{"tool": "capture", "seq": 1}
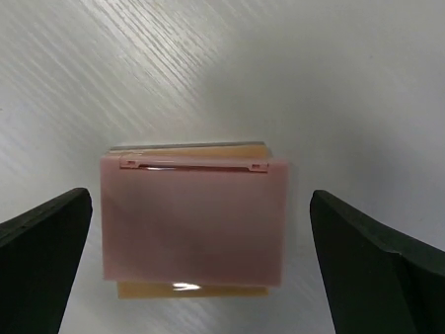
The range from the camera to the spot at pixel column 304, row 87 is 160 millimetres.
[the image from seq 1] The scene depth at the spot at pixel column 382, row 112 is 162 millimetres.
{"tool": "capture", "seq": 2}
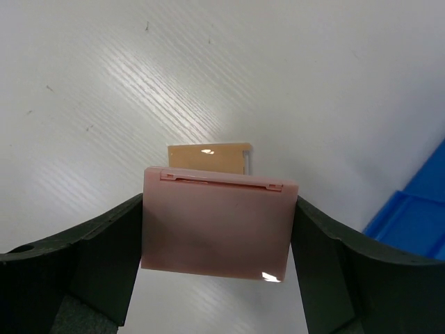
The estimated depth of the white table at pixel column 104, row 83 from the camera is 225 millimetres.
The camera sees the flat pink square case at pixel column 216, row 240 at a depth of 128 millimetres.
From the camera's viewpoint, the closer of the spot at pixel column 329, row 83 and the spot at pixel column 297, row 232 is the spot at pixel column 297, row 232.
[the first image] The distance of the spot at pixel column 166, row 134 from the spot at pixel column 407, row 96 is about 102 millimetres.
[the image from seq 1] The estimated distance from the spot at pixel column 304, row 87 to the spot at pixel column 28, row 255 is 117 millimetres.
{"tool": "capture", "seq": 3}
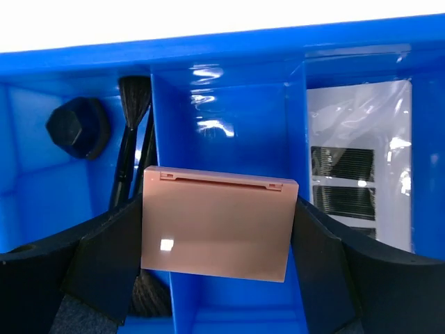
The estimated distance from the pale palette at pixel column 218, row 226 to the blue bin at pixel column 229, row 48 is 83 millimetres.
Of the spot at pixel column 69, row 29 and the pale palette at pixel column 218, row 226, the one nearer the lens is the pale palette at pixel column 218, row 226.
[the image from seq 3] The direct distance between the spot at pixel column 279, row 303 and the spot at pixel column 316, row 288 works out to 135 millimetres.
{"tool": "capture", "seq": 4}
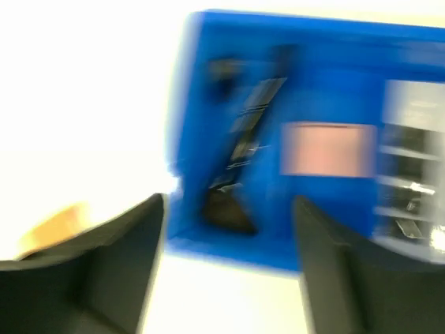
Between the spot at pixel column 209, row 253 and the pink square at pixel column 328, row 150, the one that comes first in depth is the spot at pixel column 209, row 253.
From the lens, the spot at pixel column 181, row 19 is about 339 millimetres away.
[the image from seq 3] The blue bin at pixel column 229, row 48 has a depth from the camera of 125 millimetres.
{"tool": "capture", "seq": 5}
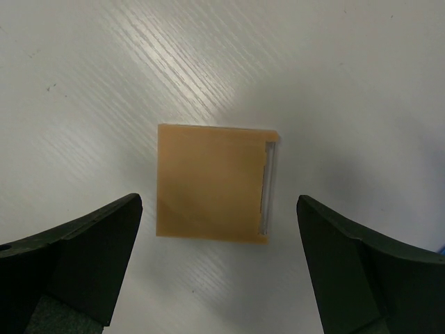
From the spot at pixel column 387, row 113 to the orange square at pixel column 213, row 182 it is 106 millimetres.
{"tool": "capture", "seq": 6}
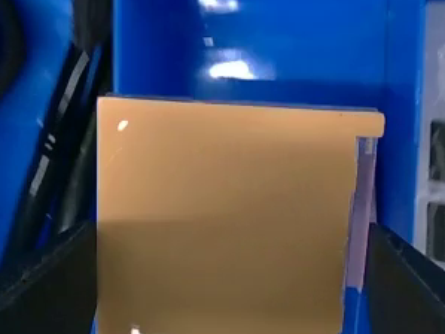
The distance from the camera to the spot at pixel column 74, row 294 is 133 millimetres.
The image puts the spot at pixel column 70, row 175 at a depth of 211 millimetres.
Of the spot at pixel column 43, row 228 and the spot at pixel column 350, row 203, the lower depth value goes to the spot at pixel column 350, row 203.
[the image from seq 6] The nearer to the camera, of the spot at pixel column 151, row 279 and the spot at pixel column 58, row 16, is the spot at pixel column 151, row 279.
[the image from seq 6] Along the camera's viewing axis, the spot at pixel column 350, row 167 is 137 millimetres out.
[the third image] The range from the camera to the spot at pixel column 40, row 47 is 209 millimetres.
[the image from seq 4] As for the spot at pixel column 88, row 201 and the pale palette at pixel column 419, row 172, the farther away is the spot at pixel column 88, row 201.
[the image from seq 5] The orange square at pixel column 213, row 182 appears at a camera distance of 157 millimetres.
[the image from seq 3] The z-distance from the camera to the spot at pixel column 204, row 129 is 207 millimetres.
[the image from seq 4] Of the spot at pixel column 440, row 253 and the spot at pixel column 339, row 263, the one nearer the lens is the spot at pixel column 339, row 263.
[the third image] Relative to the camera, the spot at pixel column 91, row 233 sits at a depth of 89 millimetres.
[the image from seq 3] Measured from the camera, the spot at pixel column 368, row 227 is 201 millimetres away.
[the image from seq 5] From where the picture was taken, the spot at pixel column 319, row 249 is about 112 millimetres away.
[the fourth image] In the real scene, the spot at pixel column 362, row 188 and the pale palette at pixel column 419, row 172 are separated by 54 millimetres, point to point.
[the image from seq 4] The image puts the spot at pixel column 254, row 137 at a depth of 315 millimetres.
